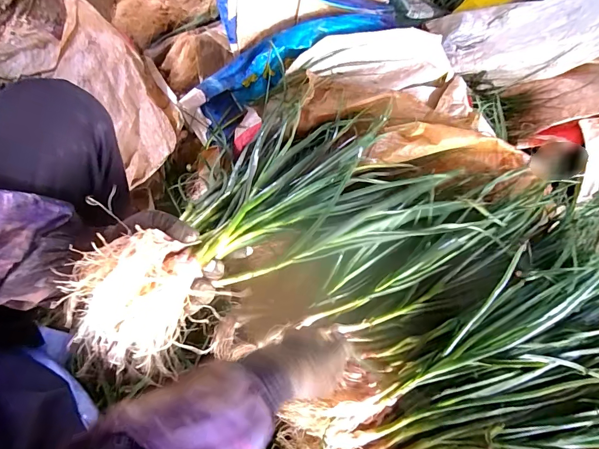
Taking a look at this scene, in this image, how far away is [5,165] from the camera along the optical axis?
0.34 metres

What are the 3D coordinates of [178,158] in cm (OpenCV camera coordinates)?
(-26.9, -14.5, 80.9)

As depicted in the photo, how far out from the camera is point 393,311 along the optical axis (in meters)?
0.54

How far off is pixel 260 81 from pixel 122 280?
1.778 feet

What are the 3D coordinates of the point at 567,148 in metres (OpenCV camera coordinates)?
(0.617, -0.177, 0.942)

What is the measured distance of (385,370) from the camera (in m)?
0.52

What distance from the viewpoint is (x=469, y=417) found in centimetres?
51.5

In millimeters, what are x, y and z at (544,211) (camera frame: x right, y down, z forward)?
(398, -22, 660)

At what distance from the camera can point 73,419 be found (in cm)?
32.1

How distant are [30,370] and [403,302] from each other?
455 mm

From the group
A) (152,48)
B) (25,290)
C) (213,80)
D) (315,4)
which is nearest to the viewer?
(25,290)

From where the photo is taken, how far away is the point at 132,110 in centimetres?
79.1

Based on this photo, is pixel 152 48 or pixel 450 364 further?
pixel 152 48

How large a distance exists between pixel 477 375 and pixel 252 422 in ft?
1.16

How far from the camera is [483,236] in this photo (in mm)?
578

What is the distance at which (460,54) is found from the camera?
1.01m

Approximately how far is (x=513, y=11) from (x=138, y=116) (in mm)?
1016

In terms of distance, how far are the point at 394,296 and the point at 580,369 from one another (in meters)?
0.25

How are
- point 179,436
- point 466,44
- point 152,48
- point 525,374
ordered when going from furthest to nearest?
point 466,44, point 152,48, point 525,374, point 179,436

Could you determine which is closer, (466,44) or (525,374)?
(525,374)

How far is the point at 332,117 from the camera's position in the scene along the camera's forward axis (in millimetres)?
688

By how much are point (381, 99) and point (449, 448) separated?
21.90 inches

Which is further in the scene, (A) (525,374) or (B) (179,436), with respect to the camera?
(A) (525,374)
